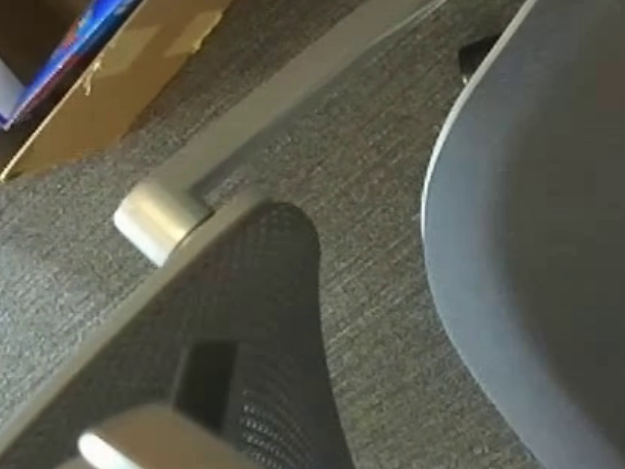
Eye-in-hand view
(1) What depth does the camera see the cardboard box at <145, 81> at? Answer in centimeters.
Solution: ~126.5 centimeters.
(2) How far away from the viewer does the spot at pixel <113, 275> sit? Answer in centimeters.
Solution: ~142.8 centimeters.
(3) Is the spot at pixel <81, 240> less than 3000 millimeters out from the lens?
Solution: Yes.
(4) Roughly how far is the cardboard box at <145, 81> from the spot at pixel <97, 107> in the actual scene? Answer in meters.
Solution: ~0.090 meters.
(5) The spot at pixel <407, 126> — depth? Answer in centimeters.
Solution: ~125.6 centimeters.
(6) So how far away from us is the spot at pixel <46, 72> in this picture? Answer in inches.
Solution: ~43.0 inches.
